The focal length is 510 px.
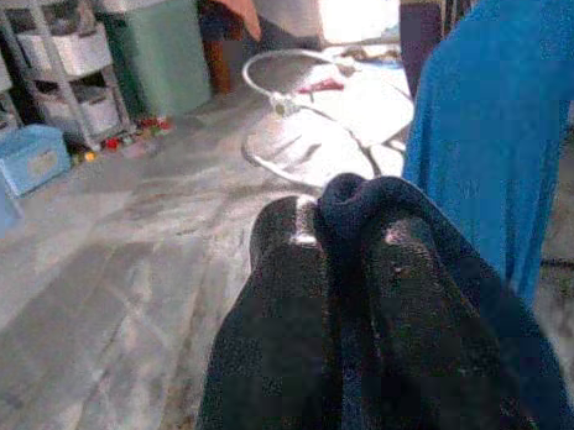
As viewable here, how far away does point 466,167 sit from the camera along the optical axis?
656 millimetres

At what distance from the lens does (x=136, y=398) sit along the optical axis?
1.031 metres

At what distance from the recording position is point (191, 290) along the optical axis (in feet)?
4.213

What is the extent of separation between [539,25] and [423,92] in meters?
0.184

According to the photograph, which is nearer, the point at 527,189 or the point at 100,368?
the point at 527,189

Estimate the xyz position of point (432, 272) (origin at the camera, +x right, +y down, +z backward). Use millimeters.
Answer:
(20, 8, -68)

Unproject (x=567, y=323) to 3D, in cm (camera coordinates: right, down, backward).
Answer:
(59.3, 22.9, -104.2)

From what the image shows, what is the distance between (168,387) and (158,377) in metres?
0.037

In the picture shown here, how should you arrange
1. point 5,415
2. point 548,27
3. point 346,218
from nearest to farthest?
point 346,218, point 548,27, point 5,415

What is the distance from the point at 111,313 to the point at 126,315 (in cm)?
4.1

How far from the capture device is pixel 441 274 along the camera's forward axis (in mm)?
68

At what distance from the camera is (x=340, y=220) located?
8.5cm

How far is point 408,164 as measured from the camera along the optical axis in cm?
62.4

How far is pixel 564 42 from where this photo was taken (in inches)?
25.06

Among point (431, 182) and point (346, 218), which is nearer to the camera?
point (346, 218)

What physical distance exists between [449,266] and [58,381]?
1.177 meters

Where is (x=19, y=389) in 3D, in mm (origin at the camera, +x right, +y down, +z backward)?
(-564, 369, -1088)

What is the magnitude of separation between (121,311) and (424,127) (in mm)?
930

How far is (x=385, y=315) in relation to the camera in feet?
0.210

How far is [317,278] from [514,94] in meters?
0.659

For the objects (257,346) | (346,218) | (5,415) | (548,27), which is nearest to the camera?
(257,346)

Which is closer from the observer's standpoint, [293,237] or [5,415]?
[293,237]

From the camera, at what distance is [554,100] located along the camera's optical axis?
2.217 ft
